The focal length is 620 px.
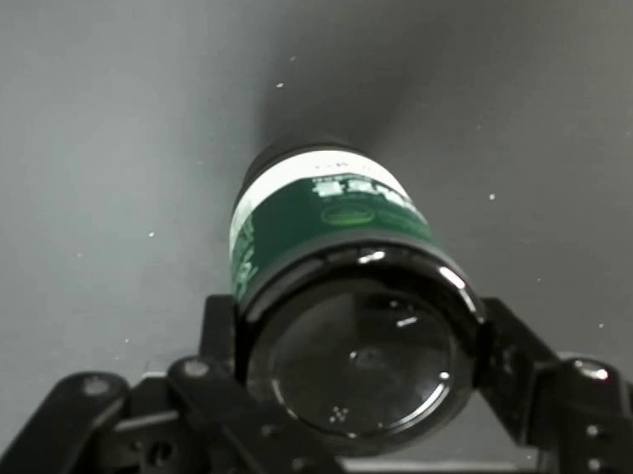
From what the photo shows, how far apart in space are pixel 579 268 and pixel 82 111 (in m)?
0.27

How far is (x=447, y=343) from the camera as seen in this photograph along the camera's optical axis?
0.15 m

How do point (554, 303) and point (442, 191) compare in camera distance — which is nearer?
point (442, 191)

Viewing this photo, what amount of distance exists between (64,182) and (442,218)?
0.624ft

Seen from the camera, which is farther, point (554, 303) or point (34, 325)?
point (554, 303)

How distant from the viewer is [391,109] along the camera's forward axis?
0.30 meters

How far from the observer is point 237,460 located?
91mm

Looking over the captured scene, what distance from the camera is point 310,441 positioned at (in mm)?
92

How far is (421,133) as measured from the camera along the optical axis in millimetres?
311

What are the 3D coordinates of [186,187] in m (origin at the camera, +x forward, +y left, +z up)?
(0.301, 0.064, 0.025)

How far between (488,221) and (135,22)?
19.9 centimetres

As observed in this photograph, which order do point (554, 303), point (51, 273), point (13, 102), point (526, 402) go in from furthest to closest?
point (554, 303) > point (51, 273) > point (13, 102) > point (526, 402)

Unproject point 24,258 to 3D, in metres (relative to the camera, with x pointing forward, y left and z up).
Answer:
(0.299, 0.148, -0.010)

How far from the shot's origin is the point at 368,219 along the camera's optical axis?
0.514 feet

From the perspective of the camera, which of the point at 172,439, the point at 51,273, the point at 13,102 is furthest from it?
the point at 51,273

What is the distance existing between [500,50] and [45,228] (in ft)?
0.77

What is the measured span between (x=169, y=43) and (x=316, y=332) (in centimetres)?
18.8

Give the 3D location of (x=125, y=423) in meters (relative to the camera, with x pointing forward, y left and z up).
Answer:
(0.106, 0.034, -0.033)

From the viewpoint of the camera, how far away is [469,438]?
1.206ft

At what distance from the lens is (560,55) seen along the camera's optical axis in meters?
0.31

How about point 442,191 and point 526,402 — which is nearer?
point 526,402

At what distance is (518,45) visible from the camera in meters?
0.31

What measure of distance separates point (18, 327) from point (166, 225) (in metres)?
0.10
